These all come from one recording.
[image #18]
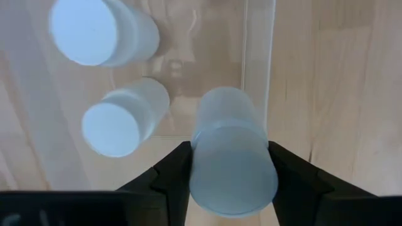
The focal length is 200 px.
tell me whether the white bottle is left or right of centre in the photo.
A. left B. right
A. left
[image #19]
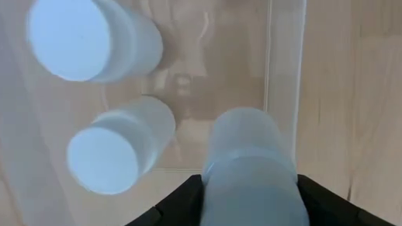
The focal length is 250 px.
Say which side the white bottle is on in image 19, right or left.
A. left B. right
A. left
